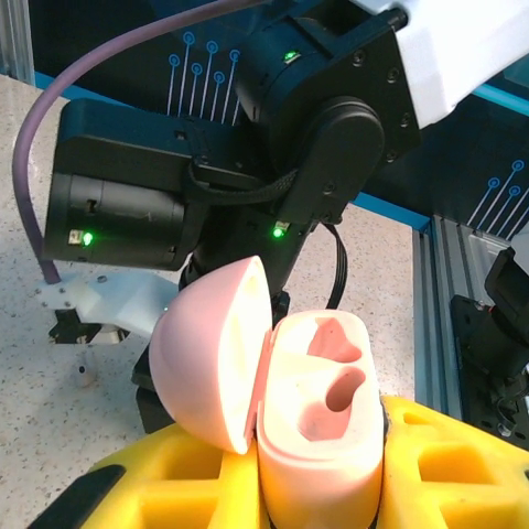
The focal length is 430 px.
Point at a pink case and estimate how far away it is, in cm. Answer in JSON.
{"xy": [227, 374], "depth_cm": 6.2}
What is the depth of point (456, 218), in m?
0.728
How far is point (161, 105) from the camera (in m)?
0.706
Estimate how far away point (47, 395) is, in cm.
31.1
